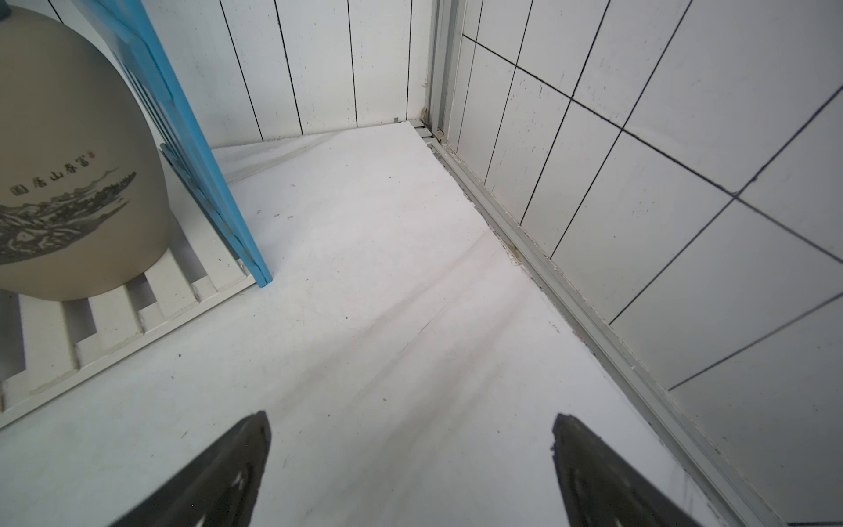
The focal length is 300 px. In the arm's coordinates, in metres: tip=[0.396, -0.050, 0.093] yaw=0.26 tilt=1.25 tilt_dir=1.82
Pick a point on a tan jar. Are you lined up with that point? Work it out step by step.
Tan jar: at (69, 160)
Where the gripper would land, going straight down: (406, 485)
Error right in the picture: about -0.161 m
Error up in the picture: about 0.096 m
Picture right, in the arm's axes = (cos(yaw), sin(yaw)) = (cos(0.26), sin(0.26)) = (0.966, 0.257)
Picture up, in the arm's axes = (-sin(yaw), cos(yaw)) = (-0.257, 0.966)
Move = error right * picture right + error up * picture up = -0.161 * (0.966, 0.257) + 0.096 * (-0.257, 0.966) = (-0.180, 0.051) m
New position = tip + move = (0.396, -0.050) + (-0.180, 0.051) = (0.216, 0.001) m
Length of the move = sqrt((-0.180)^2 + 0.051^2) = 0.187 m
Lined up (within 0.02 m)? 0.187 >= 0.02, so no
